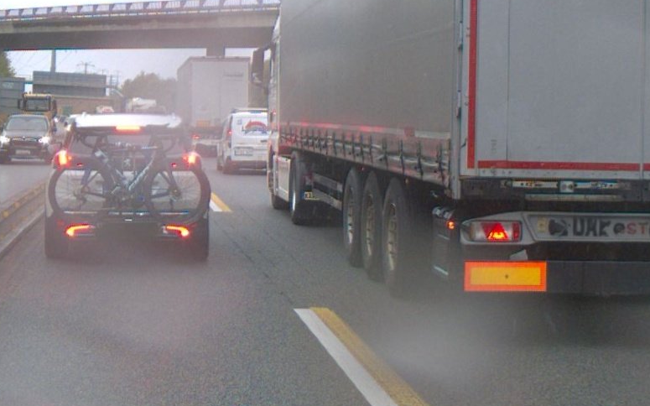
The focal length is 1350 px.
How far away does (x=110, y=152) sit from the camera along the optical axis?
44.8 feet

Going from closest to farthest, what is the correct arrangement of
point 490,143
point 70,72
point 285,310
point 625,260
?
point 490,143
point 285,310
point 625,260
point 70,72

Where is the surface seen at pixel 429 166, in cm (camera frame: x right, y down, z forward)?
(71, -24, 935)

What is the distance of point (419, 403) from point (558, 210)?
19.5ft

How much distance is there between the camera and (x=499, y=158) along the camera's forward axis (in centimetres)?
925

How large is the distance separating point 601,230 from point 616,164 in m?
2.58

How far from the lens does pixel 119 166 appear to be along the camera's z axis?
13.6 m

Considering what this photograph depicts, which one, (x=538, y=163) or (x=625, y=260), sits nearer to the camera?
(x=538, y=163)

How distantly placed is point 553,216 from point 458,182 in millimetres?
4791

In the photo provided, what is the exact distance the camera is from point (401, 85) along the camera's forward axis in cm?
928

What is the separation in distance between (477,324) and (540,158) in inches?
45.6

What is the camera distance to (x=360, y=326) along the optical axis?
10150mm

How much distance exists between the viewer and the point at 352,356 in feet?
29.9

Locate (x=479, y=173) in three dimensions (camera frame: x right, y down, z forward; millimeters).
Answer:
(1034, -198, 9311)

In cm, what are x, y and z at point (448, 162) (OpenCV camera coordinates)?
(84, -27, 937)

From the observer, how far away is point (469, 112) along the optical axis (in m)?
9.30

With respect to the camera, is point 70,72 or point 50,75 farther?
point 70,72

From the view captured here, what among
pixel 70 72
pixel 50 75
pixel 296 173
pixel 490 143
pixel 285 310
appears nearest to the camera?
pixel 490 143

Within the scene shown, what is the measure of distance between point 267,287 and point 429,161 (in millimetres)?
3608

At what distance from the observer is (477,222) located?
9399 millimetres

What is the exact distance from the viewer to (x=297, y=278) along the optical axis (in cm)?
1345

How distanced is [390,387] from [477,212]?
1803 mm

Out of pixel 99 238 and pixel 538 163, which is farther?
pixel 99 238
